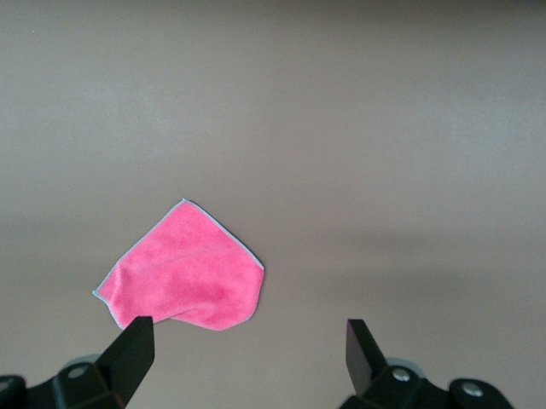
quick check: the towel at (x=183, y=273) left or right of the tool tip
Left, I think.
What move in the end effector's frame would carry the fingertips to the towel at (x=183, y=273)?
Move 13.9cm left, 9.8cm down and 38.1cm forward.
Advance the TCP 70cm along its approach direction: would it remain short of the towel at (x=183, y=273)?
No
